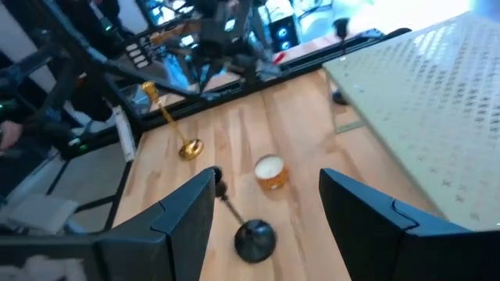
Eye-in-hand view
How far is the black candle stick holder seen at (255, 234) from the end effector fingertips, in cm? About 30.8 cm
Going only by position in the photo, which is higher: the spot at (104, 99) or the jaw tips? The spot at (104, 99)
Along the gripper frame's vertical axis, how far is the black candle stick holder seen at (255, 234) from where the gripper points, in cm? Down 21.8 cm
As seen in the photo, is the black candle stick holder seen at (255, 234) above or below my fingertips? Below
